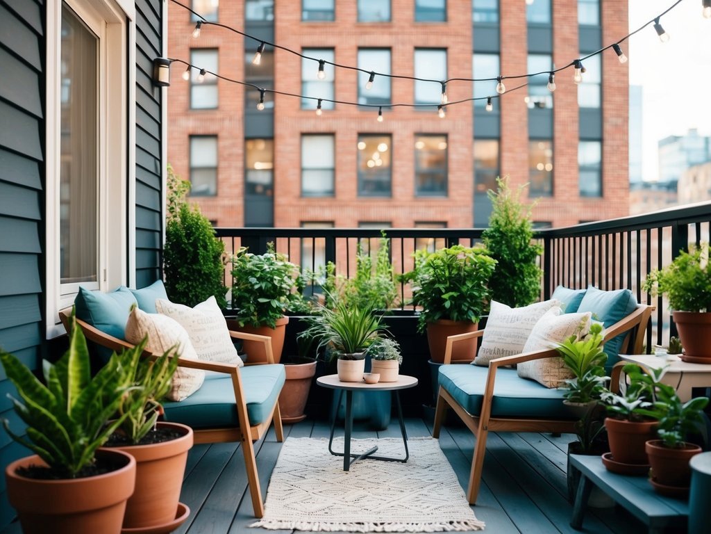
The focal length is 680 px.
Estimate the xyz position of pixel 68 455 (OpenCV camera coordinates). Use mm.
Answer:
(-778, 511, 1816)

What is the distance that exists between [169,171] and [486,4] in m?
10.9

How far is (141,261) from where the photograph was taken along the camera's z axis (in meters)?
4.16

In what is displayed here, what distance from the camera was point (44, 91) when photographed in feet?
8.72

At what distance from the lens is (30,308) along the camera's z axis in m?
2.52

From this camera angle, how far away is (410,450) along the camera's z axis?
3.69m

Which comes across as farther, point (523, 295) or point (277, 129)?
point (277, 129)

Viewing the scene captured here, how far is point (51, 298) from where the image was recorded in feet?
8.82

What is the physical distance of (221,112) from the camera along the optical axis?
13.8 meters

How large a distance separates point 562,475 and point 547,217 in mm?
11903

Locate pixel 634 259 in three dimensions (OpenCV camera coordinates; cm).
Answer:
(527, -14, 1327)

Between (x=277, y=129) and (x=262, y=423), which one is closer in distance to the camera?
(x=262, y=423)

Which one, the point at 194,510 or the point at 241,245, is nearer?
the point at 194,510

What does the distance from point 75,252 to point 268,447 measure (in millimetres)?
1464

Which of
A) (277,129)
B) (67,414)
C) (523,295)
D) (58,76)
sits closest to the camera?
(67,414)

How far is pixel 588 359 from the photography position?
2908 millimetres

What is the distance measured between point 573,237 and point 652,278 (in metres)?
2.06

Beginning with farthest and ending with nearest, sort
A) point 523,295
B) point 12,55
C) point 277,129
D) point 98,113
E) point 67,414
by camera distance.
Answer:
point 277,129 → point 523,295 → point 98,113 → point 12,55 → point 67,414

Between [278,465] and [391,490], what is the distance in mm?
652

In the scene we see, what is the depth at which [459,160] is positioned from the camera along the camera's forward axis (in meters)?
14.2

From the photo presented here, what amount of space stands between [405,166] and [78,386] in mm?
12509

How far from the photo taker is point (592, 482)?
2586mm

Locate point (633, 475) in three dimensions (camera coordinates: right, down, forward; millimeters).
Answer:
(967, 728, 2444)
